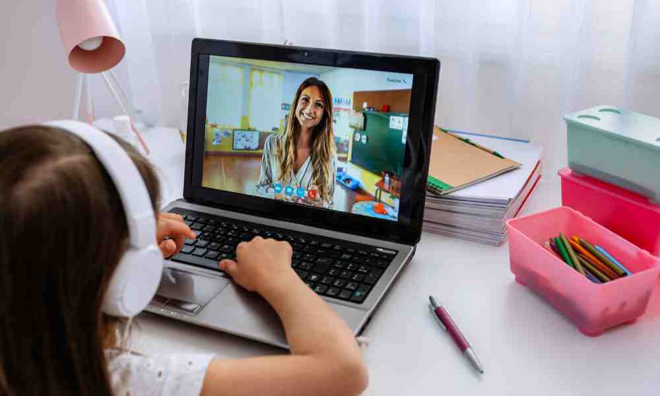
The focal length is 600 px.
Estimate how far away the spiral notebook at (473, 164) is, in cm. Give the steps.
Edge pixels: (429, 164), (518, 164)
Actual span across the view ≈ 14.4 cm
Apparent span = 518 - 429 = 89 px
Distance = focal length * actual span / apparent span = 600 * 14.4 / 89 = 97.1 cm
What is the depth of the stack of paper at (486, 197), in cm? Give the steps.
Edge pixels: (495, 136), (473, 241)
Actual span across the view ≈ 16.0 cm
Apparent span = sqrt((495 - 473)^2 + (241 - 136)^2) = 107 px
Distance = focal length * actual span / apparent span = 600 * 16.0 / 107 = 89.7 cm
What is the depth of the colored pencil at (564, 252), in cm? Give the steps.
Edge pixels: (558, 237), (573, 268)
Actual span across the view ≈ 4.3 cm
Apparent span = sqrt((573 - 558)^2 + (268 - 237)^2) = 34 px
Distance = focal length * actual span / apparent span = 600 * 4.3 / 34 = 75.9 cm
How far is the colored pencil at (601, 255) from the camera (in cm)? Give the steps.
Edge pixels: (581, 238), (627, 275)
Actual span across the view ≈ 7.0 cm
Apparent span = sqrt((627 - 581)^2 + (275 - 238)^2) = 59 px
Distance = focal length * actual span / apparent span = 600 * 7.0 / 59 = 71.2 cm
